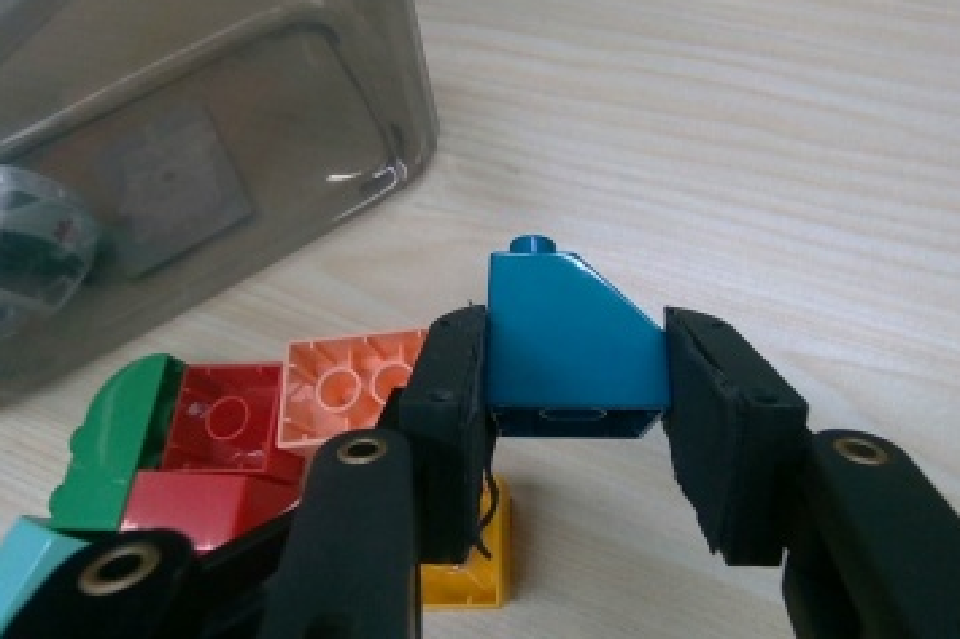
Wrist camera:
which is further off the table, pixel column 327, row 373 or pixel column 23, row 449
pixel column 327, row 373
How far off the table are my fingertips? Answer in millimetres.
69
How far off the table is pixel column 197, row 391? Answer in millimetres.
18
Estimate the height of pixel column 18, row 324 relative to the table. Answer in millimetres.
16
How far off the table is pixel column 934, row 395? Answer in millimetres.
0
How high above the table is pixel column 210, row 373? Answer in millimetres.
20
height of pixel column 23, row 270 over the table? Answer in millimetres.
26
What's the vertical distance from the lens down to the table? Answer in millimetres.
175
